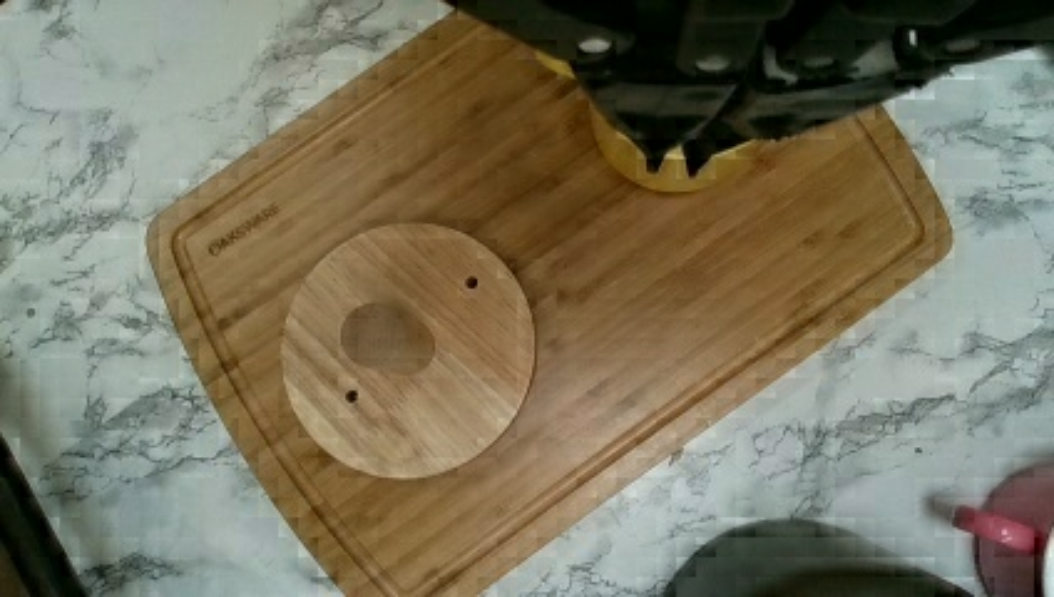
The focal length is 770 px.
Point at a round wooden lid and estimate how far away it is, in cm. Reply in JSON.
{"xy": [408, 349], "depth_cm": 37.7}
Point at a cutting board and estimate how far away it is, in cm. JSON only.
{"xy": [694, 309], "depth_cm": 44.6}
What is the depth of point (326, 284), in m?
0.434
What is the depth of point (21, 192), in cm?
50.0
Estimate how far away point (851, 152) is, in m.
0.453
